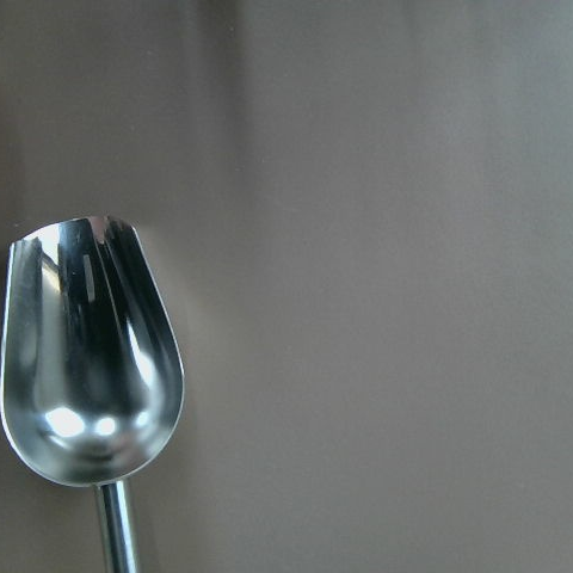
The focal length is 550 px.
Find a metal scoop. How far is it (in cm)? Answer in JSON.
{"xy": [90, 358], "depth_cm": 30.5}
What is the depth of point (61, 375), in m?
0.301
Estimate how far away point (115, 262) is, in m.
0.310
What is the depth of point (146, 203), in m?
0.328
